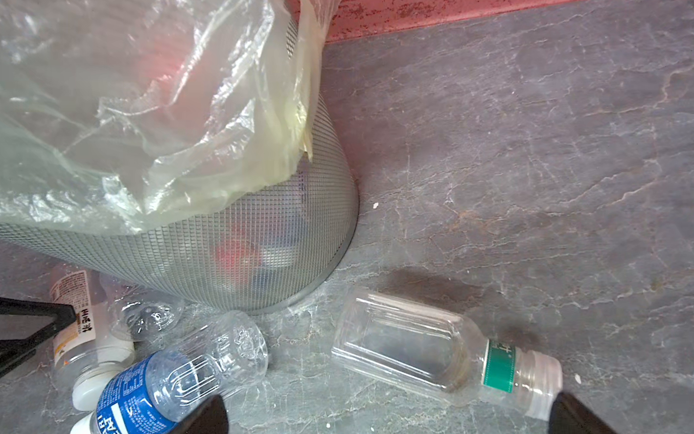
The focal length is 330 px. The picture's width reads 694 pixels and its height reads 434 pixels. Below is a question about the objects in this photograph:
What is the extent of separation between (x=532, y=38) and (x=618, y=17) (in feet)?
0.33

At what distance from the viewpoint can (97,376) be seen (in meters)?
0.32

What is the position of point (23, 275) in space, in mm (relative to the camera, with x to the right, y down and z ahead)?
(-424, 74, 488)

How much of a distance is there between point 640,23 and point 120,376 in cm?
64.0

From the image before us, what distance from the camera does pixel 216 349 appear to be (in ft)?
1.02

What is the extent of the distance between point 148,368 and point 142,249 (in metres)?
0.13

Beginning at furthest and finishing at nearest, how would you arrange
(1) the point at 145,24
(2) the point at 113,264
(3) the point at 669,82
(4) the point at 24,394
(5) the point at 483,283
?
(4) the point at 24,394
(3) the point at 669,82
(5) the point at 483,283
(2) the point at 113,264
(1) the point at 145,24

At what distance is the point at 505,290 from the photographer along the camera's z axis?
0.916 feet

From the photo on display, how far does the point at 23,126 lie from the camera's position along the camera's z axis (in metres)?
0.12

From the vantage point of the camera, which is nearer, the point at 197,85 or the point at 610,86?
the point at 197,85

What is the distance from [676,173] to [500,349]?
9.46 inches

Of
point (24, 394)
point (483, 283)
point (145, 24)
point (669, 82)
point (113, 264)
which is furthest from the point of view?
point (24, 394)

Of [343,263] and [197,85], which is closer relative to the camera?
[197,85]

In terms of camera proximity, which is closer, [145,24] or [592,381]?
[145,24]

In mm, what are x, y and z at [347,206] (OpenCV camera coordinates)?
(3, -10, 334)

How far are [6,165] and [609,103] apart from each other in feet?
1.49

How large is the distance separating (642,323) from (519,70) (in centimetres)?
29.2

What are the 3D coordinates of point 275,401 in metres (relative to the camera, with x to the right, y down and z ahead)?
(-0.062, 0.155, 0.302)

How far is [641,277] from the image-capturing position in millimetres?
248

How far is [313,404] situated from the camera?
0.951 feet

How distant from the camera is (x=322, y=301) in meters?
0.33

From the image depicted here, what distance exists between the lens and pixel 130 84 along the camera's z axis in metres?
0.12

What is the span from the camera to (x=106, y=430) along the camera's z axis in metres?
0.28
